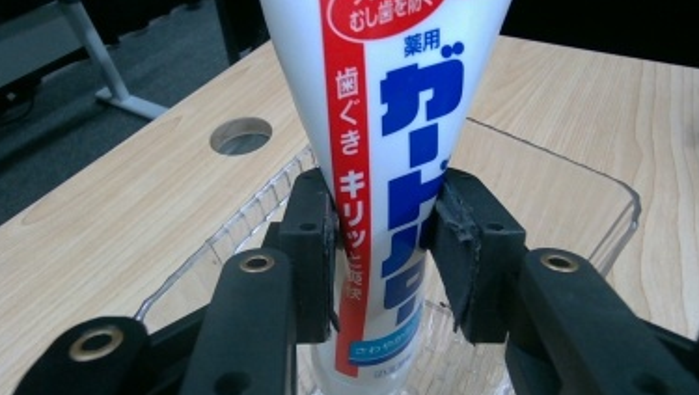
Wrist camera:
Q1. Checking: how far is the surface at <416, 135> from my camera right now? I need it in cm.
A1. roughly 8.3 cm

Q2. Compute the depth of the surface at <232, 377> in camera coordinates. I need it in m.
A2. roughly 0.052 m

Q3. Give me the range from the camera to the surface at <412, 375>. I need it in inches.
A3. roughly 7.3 in

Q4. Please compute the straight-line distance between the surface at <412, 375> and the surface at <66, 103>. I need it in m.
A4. roughly 2.011 m

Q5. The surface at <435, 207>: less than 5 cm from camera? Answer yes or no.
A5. no

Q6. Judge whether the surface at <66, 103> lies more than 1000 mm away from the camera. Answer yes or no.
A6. yes

